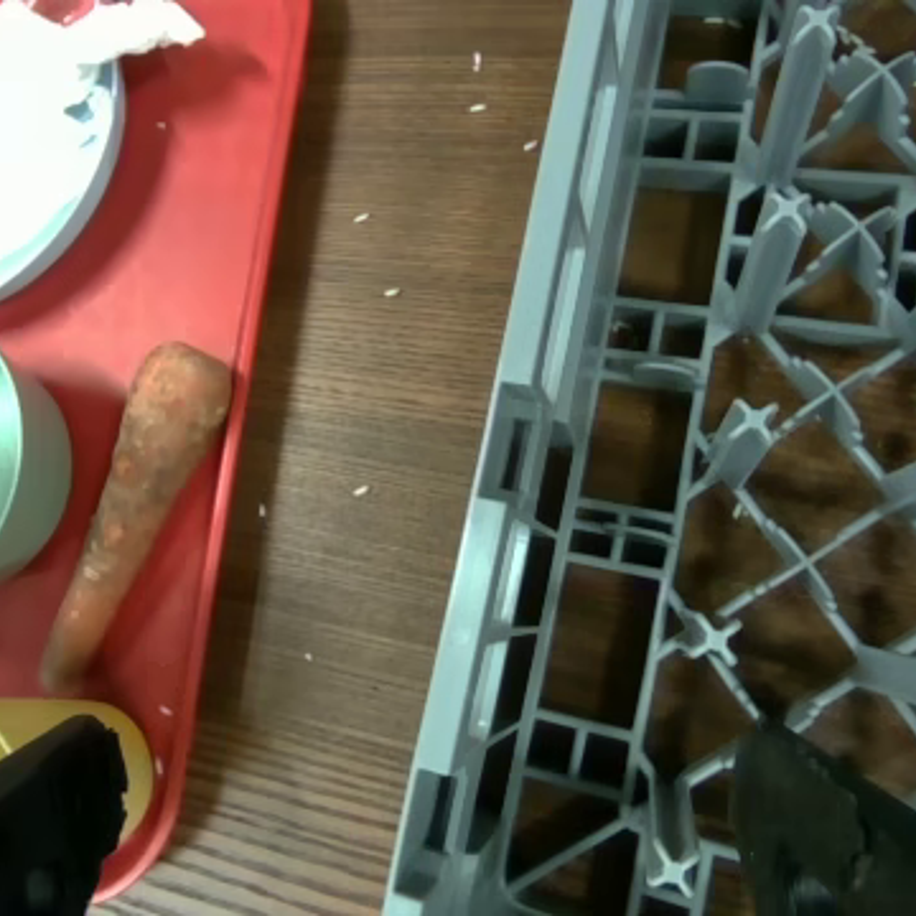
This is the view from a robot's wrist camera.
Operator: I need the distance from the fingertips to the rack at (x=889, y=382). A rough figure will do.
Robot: 240 mm
